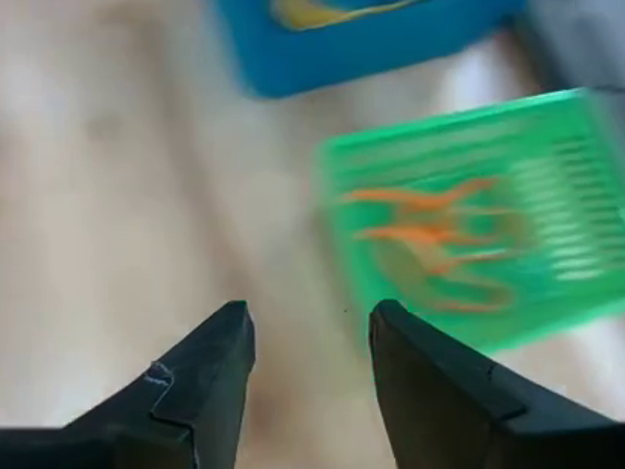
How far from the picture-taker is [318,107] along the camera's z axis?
303 millimetres

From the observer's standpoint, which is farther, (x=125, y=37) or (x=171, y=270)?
(x=125, y=37)

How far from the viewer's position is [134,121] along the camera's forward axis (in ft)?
0.897

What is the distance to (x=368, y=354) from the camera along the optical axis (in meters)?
0.262

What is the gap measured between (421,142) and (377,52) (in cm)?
6.8

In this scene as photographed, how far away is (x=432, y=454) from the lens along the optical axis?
0.255 feet

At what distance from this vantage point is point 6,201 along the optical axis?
0.244 m

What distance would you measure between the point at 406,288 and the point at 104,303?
6.26 inches

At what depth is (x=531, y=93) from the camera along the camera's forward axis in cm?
33.9

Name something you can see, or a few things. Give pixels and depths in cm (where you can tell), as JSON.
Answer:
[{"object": "blue basket", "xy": [365, 15]}, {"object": "green basket", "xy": [502, 221], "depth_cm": 29.6}]

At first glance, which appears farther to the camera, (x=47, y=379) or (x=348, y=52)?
(x=348, y=52)

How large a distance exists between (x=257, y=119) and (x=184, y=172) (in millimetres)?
55

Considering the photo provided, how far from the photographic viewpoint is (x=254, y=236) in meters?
0.268

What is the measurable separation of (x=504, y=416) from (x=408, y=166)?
0.221 metres

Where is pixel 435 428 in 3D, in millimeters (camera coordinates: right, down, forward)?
(19, 29, 76)

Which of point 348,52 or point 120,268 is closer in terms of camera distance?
point 120,268

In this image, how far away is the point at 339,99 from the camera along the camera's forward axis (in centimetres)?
30.7

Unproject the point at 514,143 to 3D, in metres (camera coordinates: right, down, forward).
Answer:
(0.116, -0.052, 0.296)
